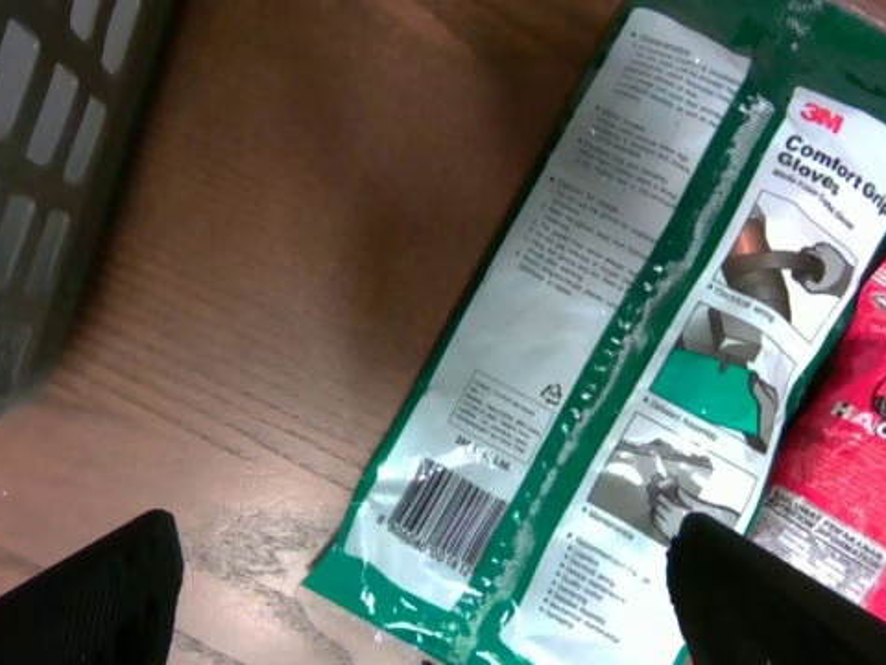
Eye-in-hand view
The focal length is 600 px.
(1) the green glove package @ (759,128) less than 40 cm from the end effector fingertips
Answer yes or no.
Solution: Yes
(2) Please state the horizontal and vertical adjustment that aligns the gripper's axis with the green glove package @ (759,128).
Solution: Right by 12.8 cm, up by 4.5 cm
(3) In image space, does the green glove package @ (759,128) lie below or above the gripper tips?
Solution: Above
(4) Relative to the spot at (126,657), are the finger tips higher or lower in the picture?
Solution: Higher
